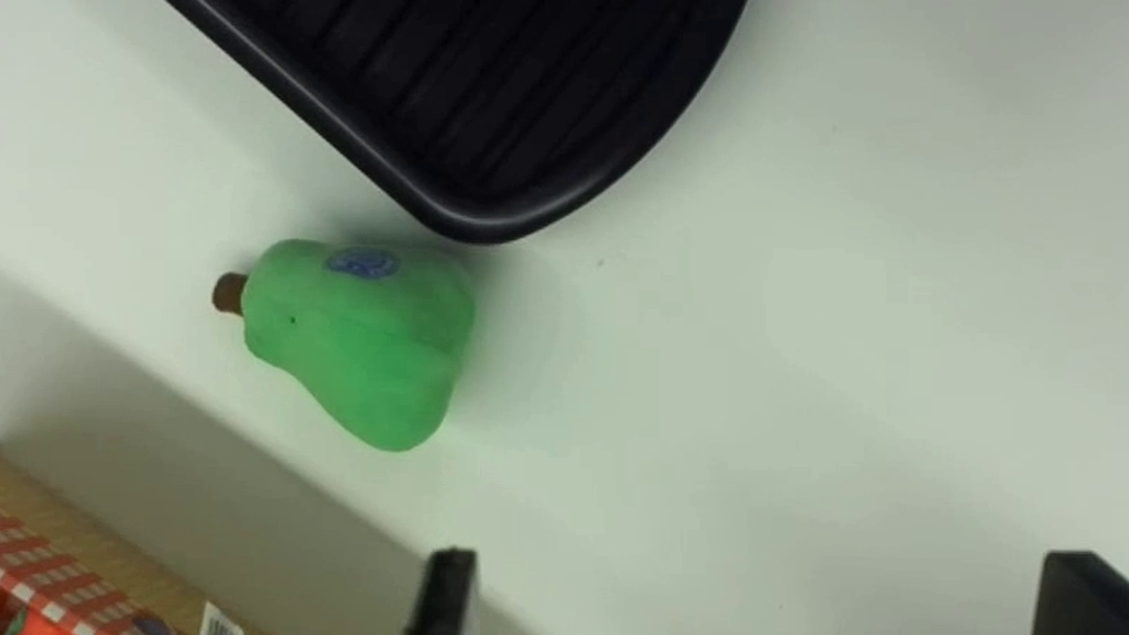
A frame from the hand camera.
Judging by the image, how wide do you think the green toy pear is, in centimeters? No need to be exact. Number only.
8
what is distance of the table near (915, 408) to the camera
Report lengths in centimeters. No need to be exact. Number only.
38
